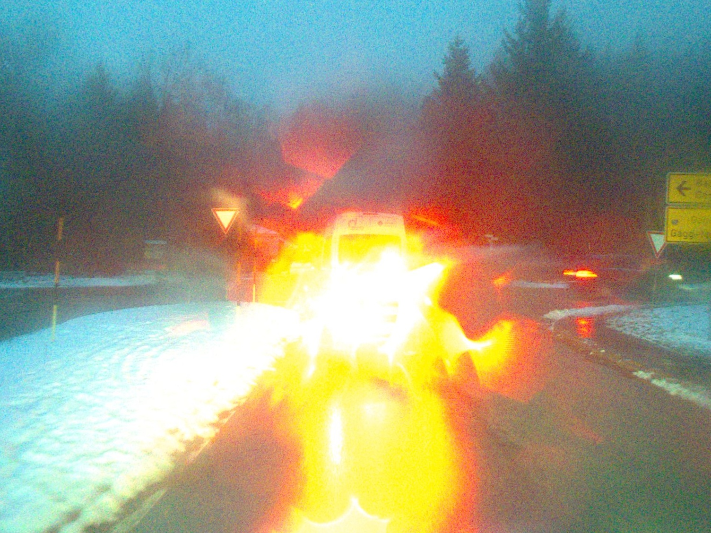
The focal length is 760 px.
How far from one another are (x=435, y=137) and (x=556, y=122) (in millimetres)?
9532

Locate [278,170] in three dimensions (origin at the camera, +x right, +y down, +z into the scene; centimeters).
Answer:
(-234, -281, 2357)

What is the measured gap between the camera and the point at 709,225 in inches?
573

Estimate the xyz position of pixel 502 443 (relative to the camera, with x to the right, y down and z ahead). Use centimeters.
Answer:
(131, 150, 673)

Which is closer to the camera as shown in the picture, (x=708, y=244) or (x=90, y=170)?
(x=708, y=244)

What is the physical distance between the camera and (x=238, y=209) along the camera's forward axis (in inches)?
925

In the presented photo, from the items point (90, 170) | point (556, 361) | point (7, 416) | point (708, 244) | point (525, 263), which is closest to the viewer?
point (7, 416)

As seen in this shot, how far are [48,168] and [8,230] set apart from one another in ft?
12.2

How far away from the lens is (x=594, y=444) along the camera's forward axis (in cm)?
665

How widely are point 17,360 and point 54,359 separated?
0.51 meters

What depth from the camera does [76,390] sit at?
8.07 m

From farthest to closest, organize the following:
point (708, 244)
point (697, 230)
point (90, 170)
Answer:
point (90, 170)
point (708, 244)
point (697, 230)

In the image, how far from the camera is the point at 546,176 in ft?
188

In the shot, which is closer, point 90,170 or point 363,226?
point 363,226

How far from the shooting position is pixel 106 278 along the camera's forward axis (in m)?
42.4

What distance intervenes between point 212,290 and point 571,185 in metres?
40.3

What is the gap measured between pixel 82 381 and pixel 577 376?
21.7 feet

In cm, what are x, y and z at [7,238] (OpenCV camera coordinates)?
(-1824, -139, 4091)

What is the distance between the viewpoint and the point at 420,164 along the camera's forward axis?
2435 inches

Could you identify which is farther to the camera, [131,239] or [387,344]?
[131,239]

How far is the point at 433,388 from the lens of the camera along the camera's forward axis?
949 centimetres

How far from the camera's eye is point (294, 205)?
2366cm

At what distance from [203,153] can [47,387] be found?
1599 centimetres
